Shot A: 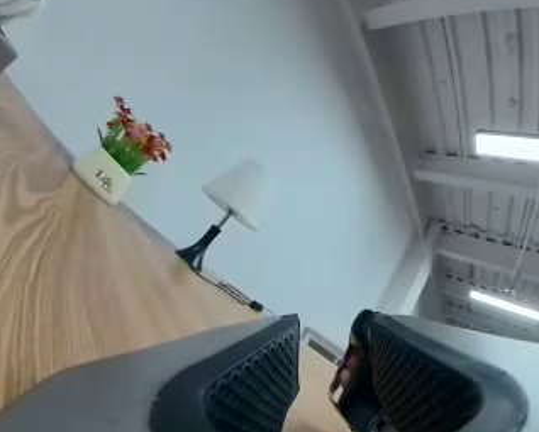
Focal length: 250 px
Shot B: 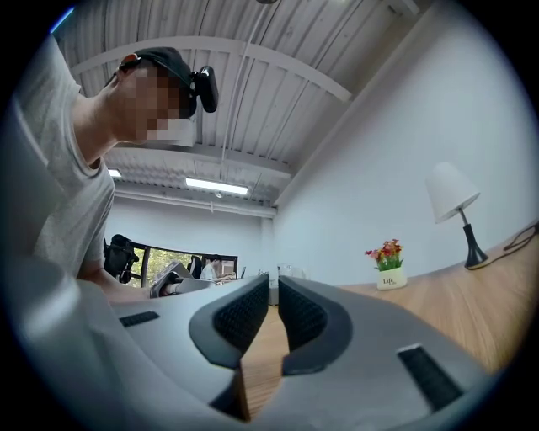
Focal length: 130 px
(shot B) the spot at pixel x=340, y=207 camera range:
1.47 m
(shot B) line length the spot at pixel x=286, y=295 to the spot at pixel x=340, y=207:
1.62 m
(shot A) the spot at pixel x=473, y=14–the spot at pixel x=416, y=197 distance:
1.91 m
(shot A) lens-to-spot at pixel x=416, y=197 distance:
2.52 m
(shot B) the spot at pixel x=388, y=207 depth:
0.91 m
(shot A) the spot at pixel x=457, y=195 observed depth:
2.48 m
